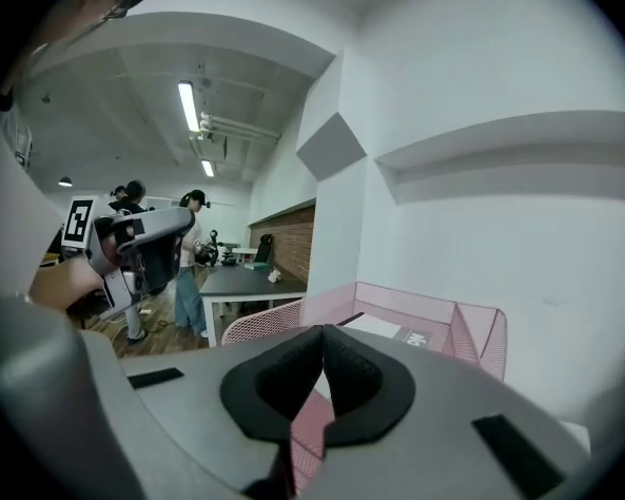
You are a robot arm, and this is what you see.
How far is the spot at pixel <369, 187> from me, looking through this camera?
[a] 1.0m
[b] 0.6m
-> [b] 0.6m
Is the organizer at <447, 323> more in the foreground than the spot at pixel <236, 161>?
[a] Yes
[b] No
-> [a] Yes
Measured from the camera, is the spot at pixel <274, 181> farther than the spot at pixel <365, 223>?
[a] No
[b] Yes
-> [b] Yes
Distance of the spot at pixel <395, 110> from the lens?
[a] 0.9m
[b] 0.5m
-> [b] 0.5m
From the camera, how far is the spot at pixel <268, 215>?
[a] 2.4m
[b] 3.8m
[c] 1.5m
-> [a] 2.4m
What is the depth value of the spot at pixel <267, 306>?
[a] 7.9m
[b] 1.2m
[c] 4.3m
[d] 2.3m
-> [d] 2.3m
Please compute the straight-line distance between the organizer at <447, 323> and the spot at pixel <365, 223>.
[a] 0.9m
[b] 1.3m
[c] 0.4m
[d] 0.6m
-> [c] 0.4m
